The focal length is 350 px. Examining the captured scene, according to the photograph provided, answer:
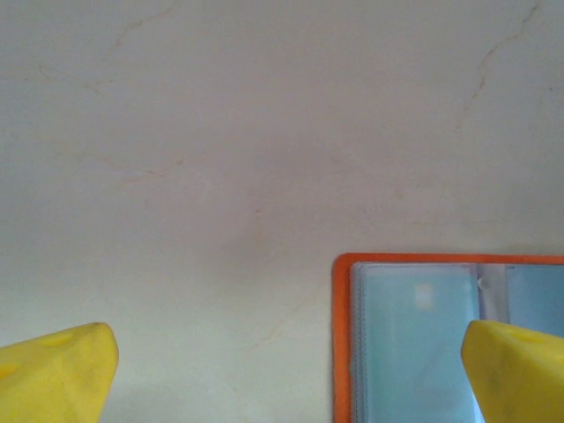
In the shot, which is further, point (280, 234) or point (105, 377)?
point (280, 234)

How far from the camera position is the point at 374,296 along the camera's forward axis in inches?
6.18

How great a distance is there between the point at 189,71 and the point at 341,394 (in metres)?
0.165

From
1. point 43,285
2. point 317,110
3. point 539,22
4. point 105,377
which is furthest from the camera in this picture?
point 539,22

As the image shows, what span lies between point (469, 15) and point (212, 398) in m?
0.239

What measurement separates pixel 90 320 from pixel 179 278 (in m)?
0.040

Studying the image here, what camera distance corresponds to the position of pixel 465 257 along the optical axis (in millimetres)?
172

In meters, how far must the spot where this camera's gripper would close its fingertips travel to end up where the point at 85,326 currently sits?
0.053

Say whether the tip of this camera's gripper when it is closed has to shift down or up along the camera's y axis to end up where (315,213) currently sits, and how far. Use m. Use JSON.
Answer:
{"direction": "up", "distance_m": 0.034}

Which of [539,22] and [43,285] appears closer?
[43,285]

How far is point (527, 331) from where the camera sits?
0.082 metres

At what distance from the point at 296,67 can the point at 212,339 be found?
13.6cm

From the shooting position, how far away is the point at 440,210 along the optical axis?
0.175 meters

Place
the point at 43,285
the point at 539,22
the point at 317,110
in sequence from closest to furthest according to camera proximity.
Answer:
the point at 43,285 < the point at 317,110 < the point at 539,22

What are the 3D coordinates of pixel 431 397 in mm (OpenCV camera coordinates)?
(67, 84, 155)

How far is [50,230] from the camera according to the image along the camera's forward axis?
5.80 inches

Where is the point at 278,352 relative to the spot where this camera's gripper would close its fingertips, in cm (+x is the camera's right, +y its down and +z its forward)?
(-0.4, 2.8, 6.0)

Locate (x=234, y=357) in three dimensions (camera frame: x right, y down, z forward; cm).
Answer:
(-2.1, 6.4, 15.1)

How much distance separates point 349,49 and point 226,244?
0.389 feet

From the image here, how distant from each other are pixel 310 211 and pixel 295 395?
0.083 metres

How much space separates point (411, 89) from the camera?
182 millimetres

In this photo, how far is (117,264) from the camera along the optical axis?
0.490ft

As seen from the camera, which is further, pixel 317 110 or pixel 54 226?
pixel 317 110

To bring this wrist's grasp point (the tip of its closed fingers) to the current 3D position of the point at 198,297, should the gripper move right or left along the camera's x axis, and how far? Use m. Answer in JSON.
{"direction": "left", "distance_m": 0.038}

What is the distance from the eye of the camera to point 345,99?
0.577 feet

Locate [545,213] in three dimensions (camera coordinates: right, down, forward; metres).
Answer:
(0.140, 0.001, 0.183)

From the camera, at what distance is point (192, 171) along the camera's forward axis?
0.160m
